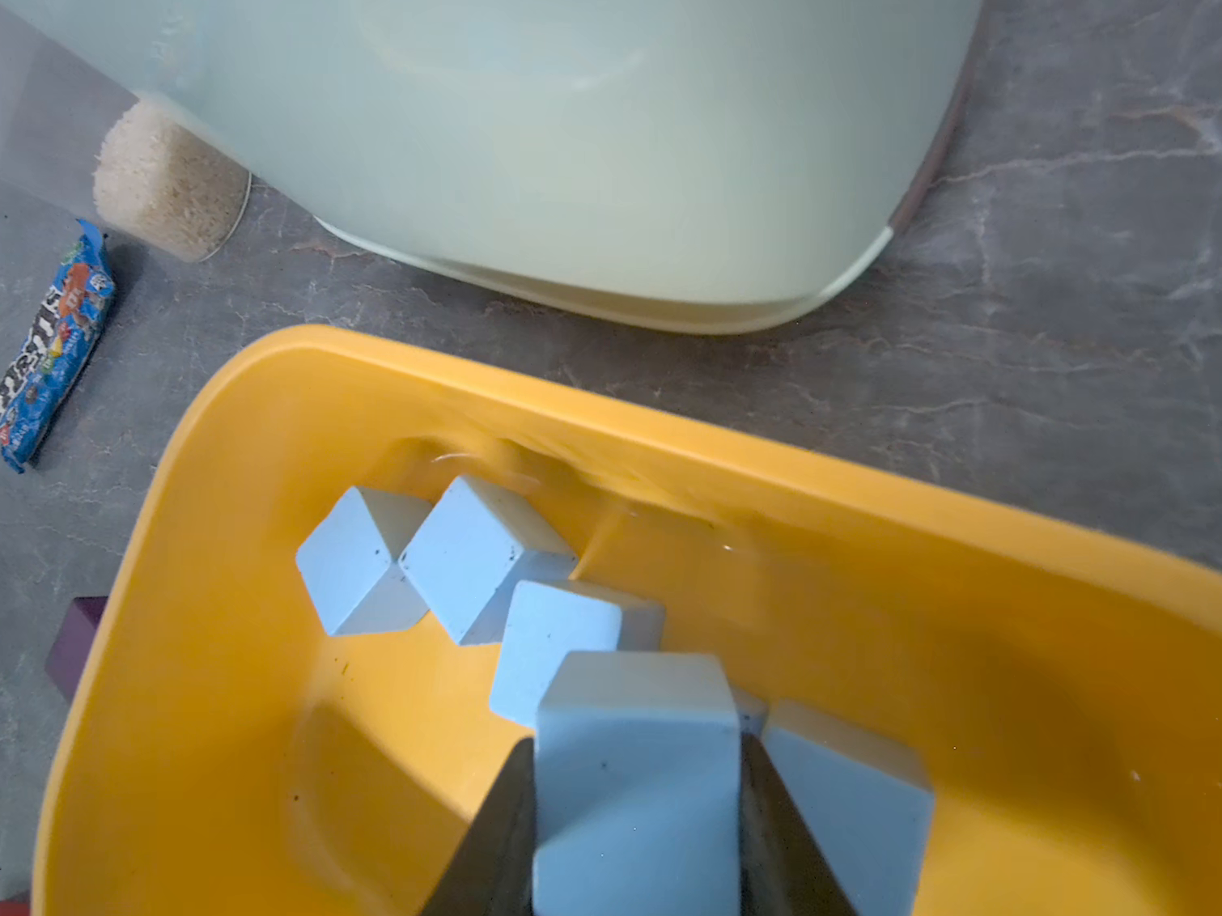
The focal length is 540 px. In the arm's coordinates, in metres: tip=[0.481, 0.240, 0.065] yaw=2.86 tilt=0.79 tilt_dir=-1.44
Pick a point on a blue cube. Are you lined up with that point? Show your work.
Blue cube: at (630, 826)
Spot straight below the gripper: (636, 763)
Offset right in the picture ~ 0.006 m
Offset up in the picture ~ -0.005 m
Picture right, in the arm's axes = (cos(yaw), sin(yaw)) = (cos(2.86), sin(2.86)) = (-0.961, 0.278)
Picture up, in the arm's axes = (-sin(yaw), cos(yaw)) = (-0.278, -0.961)
Move = offset right * picture right + offset up * picture up = 0.006 * (-0.961, 0.278) + (-0.005) * (-0.278, -0.961) = (-0.004, 0.006) m
New position = tip + move = (0.481, 0.240) + (-0.004, 0.006) = (0.477, 0.246) m
Length of the move = sqrt((-0.004)**2 + 0.006**2) = 0.007 m
Lined up (within 0.02 m)? 0.007 < 0.02, so yes
